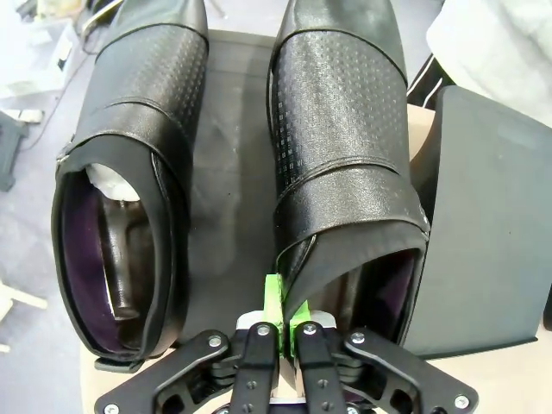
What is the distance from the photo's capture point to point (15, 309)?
1005 mm

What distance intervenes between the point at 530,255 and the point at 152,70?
1.249 ft

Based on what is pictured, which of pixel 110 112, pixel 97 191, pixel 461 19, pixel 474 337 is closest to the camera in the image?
pixel 110 112

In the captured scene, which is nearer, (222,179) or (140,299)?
(140,299)

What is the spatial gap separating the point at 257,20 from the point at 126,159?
5.042 ft

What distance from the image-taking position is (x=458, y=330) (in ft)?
0.819

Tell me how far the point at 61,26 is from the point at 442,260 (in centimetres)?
174.0

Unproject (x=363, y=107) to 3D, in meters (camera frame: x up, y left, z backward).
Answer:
(0.044, -0.038, -0.125)

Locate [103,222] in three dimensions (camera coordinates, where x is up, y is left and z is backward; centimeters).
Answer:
(-0.8, 11.4, -18.4)

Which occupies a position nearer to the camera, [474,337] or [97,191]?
[97,191]

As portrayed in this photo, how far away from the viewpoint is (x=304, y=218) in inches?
4.44

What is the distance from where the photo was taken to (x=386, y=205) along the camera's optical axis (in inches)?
4.19

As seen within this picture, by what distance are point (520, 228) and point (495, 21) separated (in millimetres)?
273

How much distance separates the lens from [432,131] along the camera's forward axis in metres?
0.246

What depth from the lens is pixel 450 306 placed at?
0.247 m

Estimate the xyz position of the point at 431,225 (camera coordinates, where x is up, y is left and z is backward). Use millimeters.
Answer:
(-13, -131, -240)

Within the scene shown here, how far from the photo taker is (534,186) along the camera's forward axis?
0.245 metres

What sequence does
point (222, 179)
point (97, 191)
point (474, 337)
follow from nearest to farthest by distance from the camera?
point (97, 191)
point (222, 179)
point (474, 337)

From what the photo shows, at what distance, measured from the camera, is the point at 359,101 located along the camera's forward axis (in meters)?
0.125

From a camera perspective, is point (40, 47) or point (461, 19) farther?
point (40, 47)

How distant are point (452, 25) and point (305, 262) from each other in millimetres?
474

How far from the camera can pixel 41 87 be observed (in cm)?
115.8

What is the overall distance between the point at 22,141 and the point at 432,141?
1.657 meters
